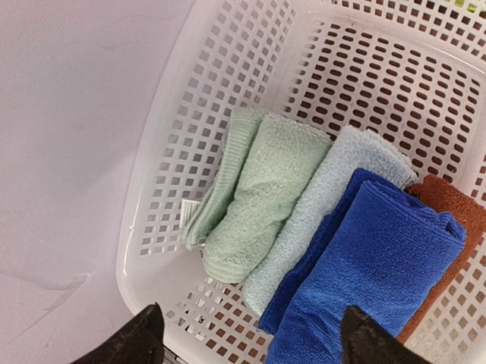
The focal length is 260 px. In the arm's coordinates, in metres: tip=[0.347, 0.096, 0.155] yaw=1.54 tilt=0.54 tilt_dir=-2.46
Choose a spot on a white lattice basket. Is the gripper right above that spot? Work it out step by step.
White lattice basket: at (396, 68)
Going straight down, the gripper lands at: (297, 261)
Offset right in the picture ~ 0.084 m
Offset up in the picture ~ 0.158 m
Picture right, in the arm's axes = (cos(yaw), sin(yaw)) = (cos(1.54), sin(1.54)) = (0.031, 1.000)
Picture up, in the arm's axes = (-sin(yaw), cos(yaw)) = (-1.000, 0.031)
Move = offset right * picture right + offset up * picture up = 0.084 * (0.031, 1.000) + 0.158 * (-1.000, 0.031) = (-0.155, 0.089) m
Goal = tip + move = (0.347, 0.096) + (-0.155, 0.089) = (0.192, 0.185) m
Length of the move = sqrt((-0.155)**2 + 0.089**2) = 0.179 m
Lined up (within 0.02 m)? 0.179 >= 0.02, so no
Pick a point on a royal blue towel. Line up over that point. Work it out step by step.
Royal blue towel: at (270, 318)
Going straight down, the gripper lands at: (297, 261)
Offset right in the picture ~ -0.018 m
Offset up in the picture ~ -0.049 m
Picture right, in the arm's axes = (cos(yaw), sin(yaw)) = (cos(1.54), sin(1.54)) = (0.031, 1.000)
Picture up, in the arm's axes = (-sin(yaw), cos(yaw)) = (-1.000, 0.031)
Move = offset right * picture right + offset up * picture up = -0.018 * (0.031, 1.000) + (-0.049) * (-1.000, 0.031) = (0.048, -0.020) m
Goal = tip + move = (0.347, 0.096) + (0.048, -0.020) = (0.395, 0.076) m
Length of the move = sqrt(0.048**2 + (-0.020)**2) = 0.052 m
Lined up before moving (within 0.02 m)? 0.052 >= 0.02, so no
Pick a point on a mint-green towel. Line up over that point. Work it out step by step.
Mint-green towel: at (287, 151)
Going straight down, the gripper lands at: (297, 261)
Offset right in the picture ~ -0.006 m
Offset up in the picture ~ 0.078 m
Picture right, in the arm's axes = (cos(yaw), sin(yaw)) = (cos(1.54), sin(1.54)) = (0.031, 1.000)
Picture up, in the arm's axes = (-sin(yaw), cos(yaw)) = (-1.000, 0.031)
Move = offset right * picture right + offset up * picture up = -0.006 * (0.031, 1.000) + 0.078 * (-1.000, 0.031) = (-0.078, -0.004) m
Goal = tip + move = (0.347, 0.096) + (-0.078, -0.004) = (0.269, 0.092) m
Length of the move = sqrt((-0.078)**2 + (-0.004)**2) = 0.078 m
Lined up before moving (within 0.02 m)? 0.078 >= 0.02, so no
